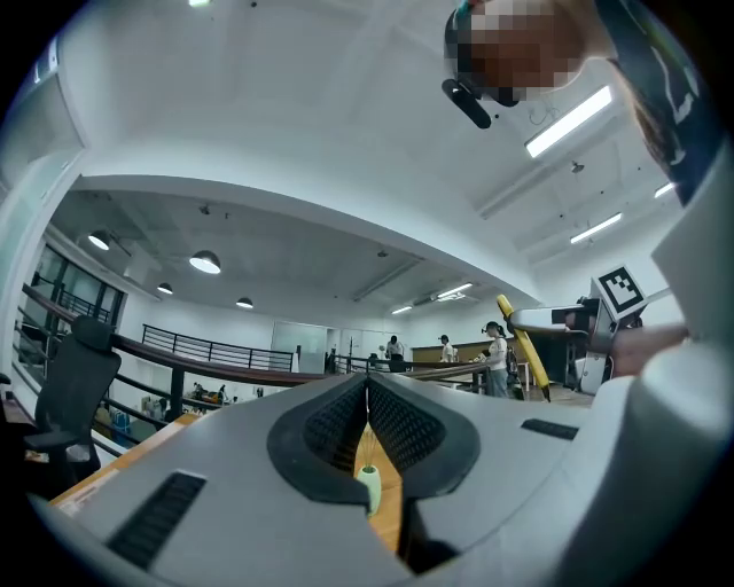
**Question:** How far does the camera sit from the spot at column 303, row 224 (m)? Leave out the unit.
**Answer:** 2.71

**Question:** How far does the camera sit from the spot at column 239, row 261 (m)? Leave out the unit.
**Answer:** 3.50

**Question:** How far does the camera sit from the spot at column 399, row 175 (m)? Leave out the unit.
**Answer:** 1.78

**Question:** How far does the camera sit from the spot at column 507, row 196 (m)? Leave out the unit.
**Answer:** 2.11

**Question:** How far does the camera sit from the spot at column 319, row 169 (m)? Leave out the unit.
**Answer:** 1.27

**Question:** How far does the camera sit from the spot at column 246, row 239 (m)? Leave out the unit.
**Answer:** 2.85

